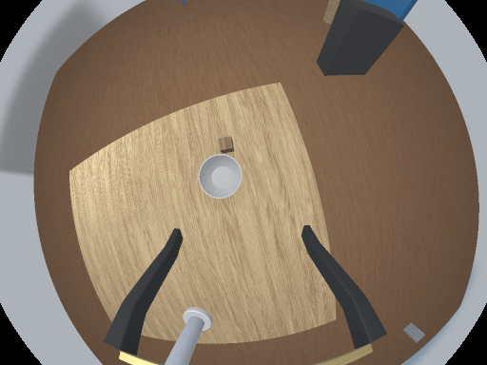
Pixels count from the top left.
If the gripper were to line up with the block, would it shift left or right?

Left

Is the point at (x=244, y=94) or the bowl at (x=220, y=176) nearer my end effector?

The bowl

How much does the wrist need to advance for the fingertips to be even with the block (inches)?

Around 10.9 inches

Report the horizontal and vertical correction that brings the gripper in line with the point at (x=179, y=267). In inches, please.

6.7 inches left and 11.5 inches down

